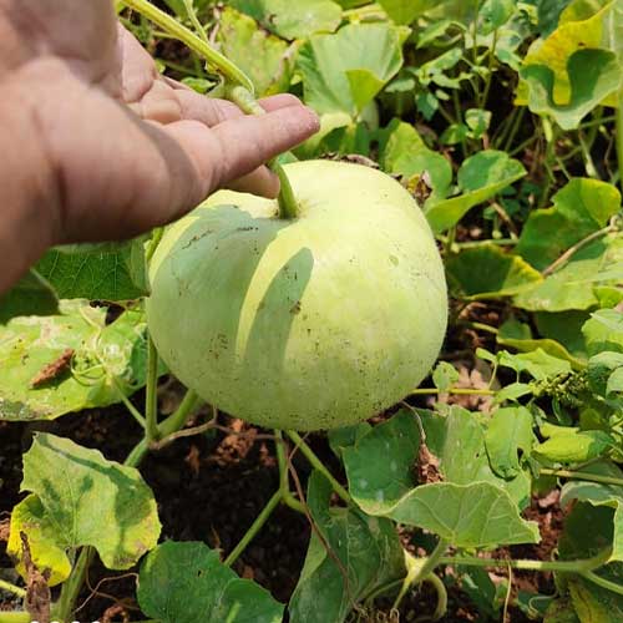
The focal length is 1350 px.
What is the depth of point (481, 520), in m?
0.825
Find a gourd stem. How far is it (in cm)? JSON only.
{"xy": [274, 166], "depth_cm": 81.0}
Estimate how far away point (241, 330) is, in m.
0.818
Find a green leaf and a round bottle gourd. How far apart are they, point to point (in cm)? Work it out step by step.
Green leaf: pixel (82, 506), depth ≈ 88.6 cm
Round bottle gourd: pixel (302, 300), depth ≈ 81.1 cm
Offset in the image plane ≈ 19.7 cm
Depth offset = 88.6 - 81.1 = 7.5 cm
Distance = √(offset in the image plane² + depth offset²) = √(19.7² + 7.5²) = 21.1 cm
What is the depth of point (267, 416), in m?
0.845
